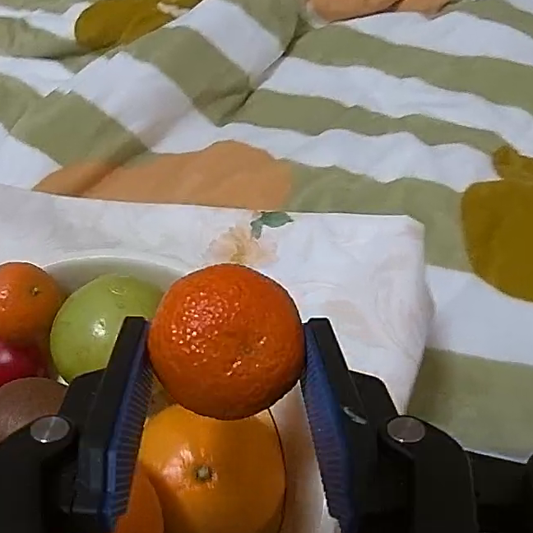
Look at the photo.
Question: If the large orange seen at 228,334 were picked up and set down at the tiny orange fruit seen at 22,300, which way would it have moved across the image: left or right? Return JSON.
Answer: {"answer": "left"}

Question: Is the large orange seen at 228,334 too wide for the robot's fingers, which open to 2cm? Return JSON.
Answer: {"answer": true}

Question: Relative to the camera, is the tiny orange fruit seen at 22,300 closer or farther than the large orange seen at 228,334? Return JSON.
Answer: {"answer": "farther"}

